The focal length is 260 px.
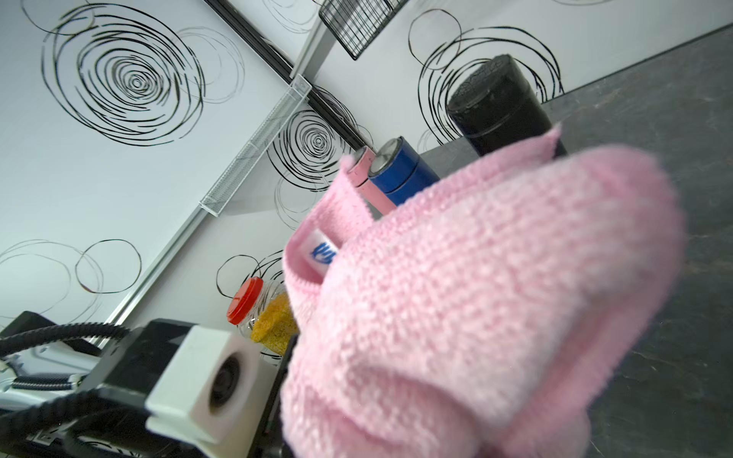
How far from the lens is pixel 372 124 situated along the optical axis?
34.12 inches

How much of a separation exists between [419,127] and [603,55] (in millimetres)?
404

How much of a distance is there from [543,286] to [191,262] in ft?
2.652

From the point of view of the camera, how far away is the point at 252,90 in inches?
30.71

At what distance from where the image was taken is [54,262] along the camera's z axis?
1.841 feet

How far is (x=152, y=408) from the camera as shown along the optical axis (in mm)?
85

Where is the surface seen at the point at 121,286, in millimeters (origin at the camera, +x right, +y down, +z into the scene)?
(-569, 129, 614)

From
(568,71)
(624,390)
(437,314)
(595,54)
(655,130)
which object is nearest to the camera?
(437,314)

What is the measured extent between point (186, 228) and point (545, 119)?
0.759m

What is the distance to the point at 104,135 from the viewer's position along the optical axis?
61.0cm

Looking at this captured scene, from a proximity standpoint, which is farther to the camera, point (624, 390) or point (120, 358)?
point (624, 390)

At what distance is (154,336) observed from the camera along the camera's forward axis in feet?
0.330

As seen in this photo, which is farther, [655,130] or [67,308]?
[67,308]

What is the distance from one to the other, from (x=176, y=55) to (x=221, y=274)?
56.8cm

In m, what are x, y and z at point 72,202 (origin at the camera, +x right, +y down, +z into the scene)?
(-0.649, -0.054, 0.578)

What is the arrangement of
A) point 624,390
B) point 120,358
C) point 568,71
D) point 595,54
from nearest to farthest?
point 120,358, point 624,390, point 595,54, point 568,71

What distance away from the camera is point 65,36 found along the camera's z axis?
58.3 centimetres

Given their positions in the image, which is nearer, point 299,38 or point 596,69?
point 596,69

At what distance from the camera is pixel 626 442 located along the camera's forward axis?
200mm

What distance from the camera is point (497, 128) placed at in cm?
22.7

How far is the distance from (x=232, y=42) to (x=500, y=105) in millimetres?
844

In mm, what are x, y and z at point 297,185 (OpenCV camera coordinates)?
(-201, -131, 838)

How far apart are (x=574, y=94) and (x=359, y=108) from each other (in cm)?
56.2
